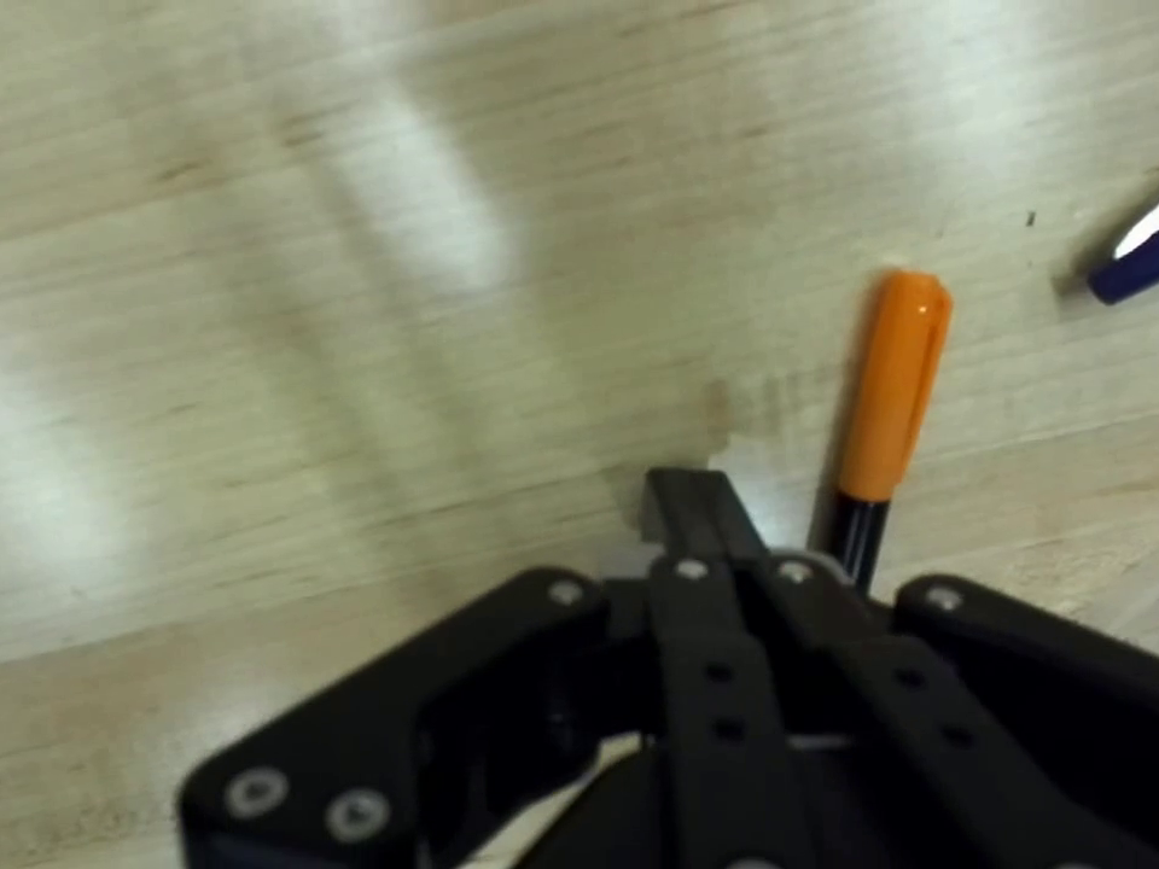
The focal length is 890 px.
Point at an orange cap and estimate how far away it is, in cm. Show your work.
Location: (916, 303)
Edges: (867, 500), (924, 274)
Size in the image = √((924 − 867)² + (500 − 274)²) = 233 px
Real size ≈ 4.2 cm
Distance from the camera = focal length × real size / size in the image = 890 × 4.2 / 233 = 16.0 cm
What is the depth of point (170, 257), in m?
0.157
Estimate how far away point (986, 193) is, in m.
0.152
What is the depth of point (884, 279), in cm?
15.8
